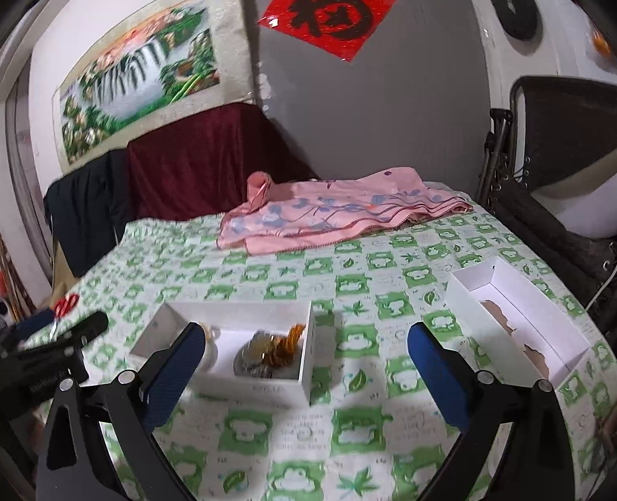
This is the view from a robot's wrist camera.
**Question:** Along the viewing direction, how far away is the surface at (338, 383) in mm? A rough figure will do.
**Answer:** Somewhere near 199 millimetres.

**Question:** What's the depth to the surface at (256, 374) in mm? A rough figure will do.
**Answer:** It's roughly 202 millimetres from the lens.

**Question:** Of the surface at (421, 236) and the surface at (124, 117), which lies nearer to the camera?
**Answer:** Closer: the surface at (421, 236)

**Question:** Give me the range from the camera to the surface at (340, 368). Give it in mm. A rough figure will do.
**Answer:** Estimated at 213 millimetres.

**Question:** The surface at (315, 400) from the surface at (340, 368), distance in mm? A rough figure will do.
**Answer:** That's roughly 41 millimetres.

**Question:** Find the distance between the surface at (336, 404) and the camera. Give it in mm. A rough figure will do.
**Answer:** It's 180 millimetres away.

